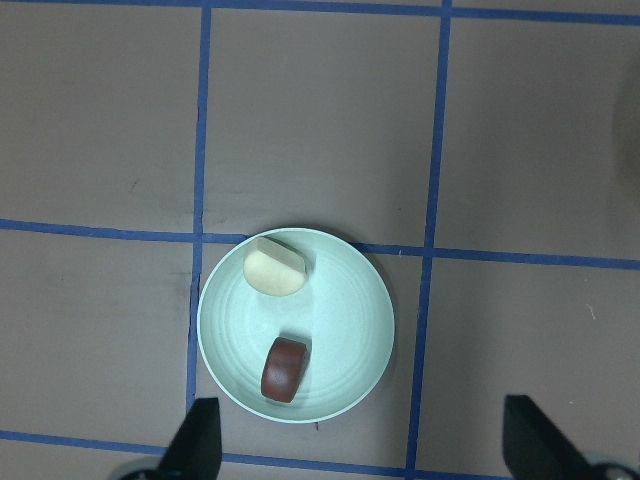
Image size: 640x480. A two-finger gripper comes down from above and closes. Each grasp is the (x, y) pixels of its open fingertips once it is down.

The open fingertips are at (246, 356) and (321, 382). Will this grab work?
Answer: Yes

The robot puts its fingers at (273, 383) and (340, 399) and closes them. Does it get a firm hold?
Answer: No

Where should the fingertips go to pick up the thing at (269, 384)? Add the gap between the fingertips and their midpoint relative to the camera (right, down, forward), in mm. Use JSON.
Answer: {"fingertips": [[258, 358], [312, 372]], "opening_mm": 59, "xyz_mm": [-41, 133, 484]}

